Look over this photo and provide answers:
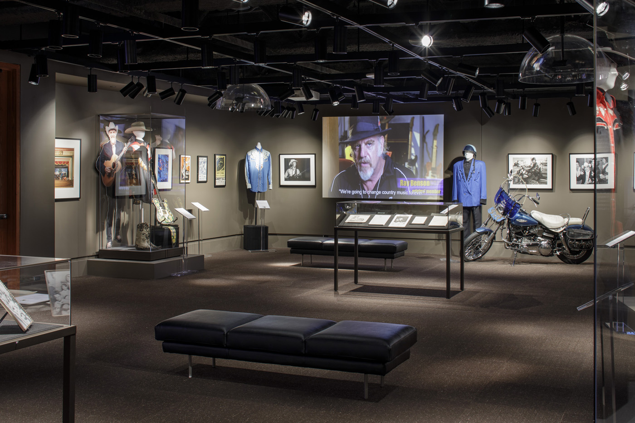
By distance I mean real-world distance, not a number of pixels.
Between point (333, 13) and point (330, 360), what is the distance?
3.63 meters

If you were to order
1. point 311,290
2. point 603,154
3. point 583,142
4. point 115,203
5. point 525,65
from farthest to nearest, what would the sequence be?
point 583,142 → point 115,203 → point 311,290 → point 525,65 → point 603,154

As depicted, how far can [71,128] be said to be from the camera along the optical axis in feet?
31.4

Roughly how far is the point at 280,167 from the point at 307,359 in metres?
10.1

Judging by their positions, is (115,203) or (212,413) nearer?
(212,413)

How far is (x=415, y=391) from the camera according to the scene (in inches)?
171

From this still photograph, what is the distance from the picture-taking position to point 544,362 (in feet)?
16.6

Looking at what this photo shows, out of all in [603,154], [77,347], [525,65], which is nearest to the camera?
[603,154]

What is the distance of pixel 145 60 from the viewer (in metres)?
10.5

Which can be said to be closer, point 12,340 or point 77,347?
point 12,340

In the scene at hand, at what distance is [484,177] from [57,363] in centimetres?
943

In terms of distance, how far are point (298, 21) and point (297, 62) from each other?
3.59m

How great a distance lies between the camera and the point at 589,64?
4391 millimetres

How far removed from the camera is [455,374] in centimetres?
472

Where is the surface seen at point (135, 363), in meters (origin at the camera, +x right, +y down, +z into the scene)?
(-1.52, 1.27, 5.03)

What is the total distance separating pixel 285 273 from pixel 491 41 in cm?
484

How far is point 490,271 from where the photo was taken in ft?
34.1

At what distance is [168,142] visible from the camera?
9781 mm

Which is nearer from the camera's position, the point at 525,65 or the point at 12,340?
the point at 12,340

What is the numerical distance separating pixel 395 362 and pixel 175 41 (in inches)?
208

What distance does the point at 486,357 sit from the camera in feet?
17.1

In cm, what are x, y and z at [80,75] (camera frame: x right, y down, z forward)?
(-367, -210, 929)

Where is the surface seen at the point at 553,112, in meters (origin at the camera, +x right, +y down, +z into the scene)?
(4.91, -2.05, 12.50)
